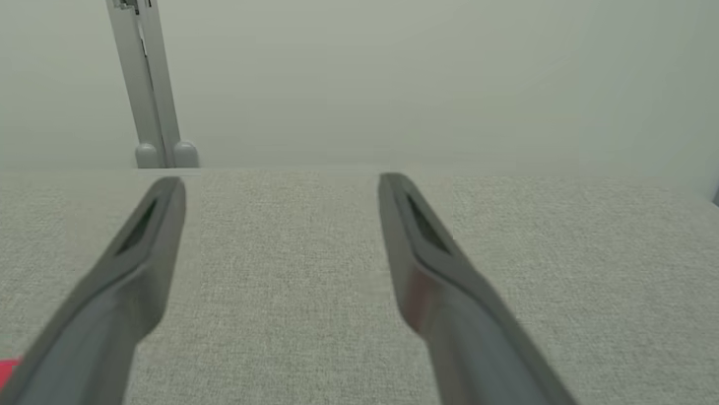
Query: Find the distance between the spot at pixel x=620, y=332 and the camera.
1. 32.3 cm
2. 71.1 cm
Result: 1
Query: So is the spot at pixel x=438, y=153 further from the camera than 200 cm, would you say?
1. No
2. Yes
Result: 1
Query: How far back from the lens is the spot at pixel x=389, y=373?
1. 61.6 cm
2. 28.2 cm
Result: 2
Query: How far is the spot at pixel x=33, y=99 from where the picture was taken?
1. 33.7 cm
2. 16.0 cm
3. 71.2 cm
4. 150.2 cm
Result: 3
